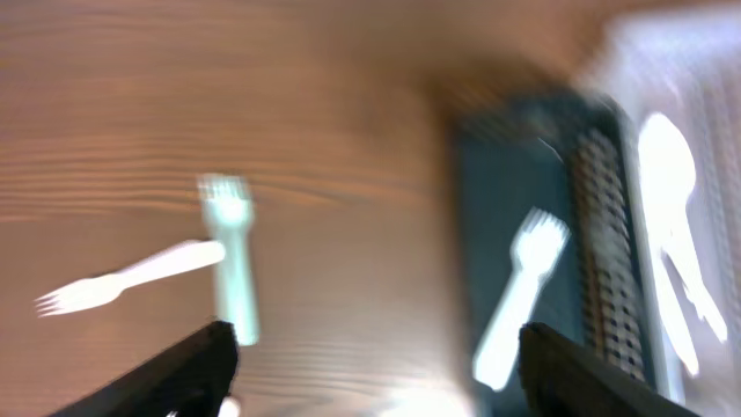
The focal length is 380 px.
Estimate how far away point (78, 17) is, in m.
0.391
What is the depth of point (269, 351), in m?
0.355
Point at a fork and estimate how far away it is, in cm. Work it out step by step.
Position in the image: (541, 236)
Endpoints: (480, 380), (551, 214)
Span in pixels = sqrt((551 - 480)**2 + (380 - 214)**2) = 181 px
Physical span ~ 16.6 cm
Distance from the camera = focal length * physical span / span in pixels = 380 * 16.6 / 181 = 34.9 cm
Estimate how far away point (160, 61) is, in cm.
38.3
